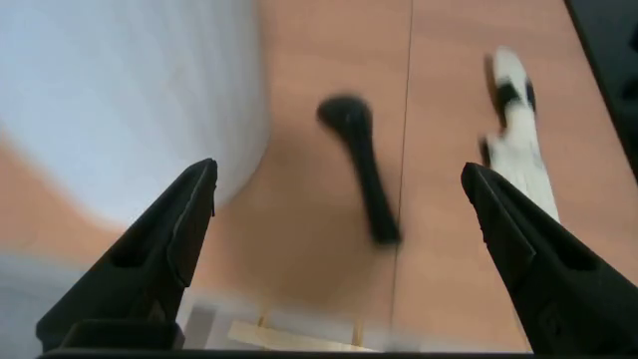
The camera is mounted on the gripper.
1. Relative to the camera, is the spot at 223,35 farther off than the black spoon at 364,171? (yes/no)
No
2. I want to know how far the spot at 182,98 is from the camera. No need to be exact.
0.16 m
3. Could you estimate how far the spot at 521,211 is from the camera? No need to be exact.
0.09 m
